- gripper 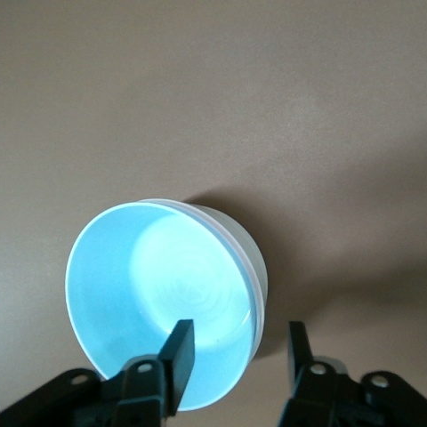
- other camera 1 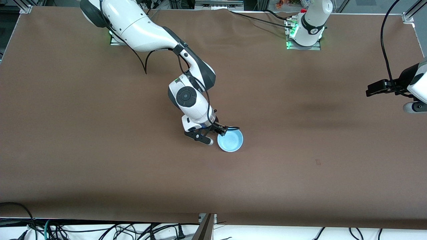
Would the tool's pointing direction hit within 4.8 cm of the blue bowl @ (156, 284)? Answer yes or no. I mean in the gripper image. no
